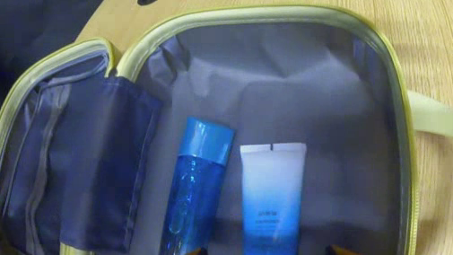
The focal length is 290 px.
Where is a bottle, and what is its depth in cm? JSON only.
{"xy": [194, 189], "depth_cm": 20.6}
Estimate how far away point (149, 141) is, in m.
0.239
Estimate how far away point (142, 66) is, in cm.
23.3
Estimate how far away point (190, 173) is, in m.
0.210
